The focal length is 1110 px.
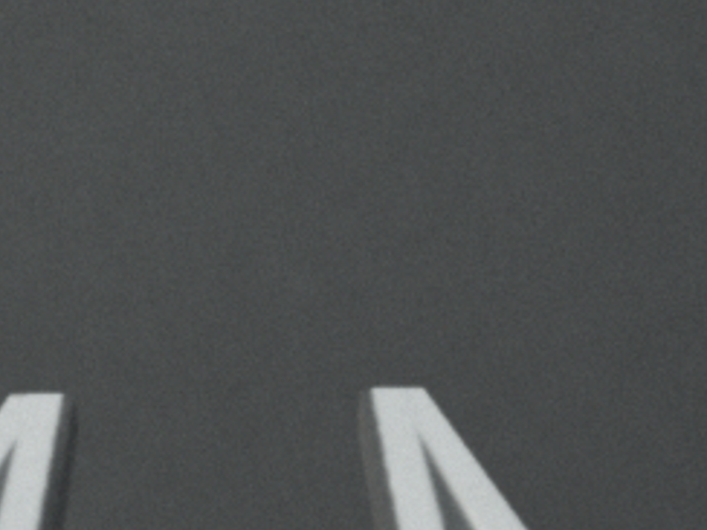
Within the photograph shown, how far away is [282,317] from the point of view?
190mm

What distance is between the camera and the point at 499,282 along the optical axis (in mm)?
198

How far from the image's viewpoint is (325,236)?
19.4cm

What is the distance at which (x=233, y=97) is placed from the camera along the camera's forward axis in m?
0.197

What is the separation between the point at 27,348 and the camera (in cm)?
18.2

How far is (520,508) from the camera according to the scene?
19.0 centimetres
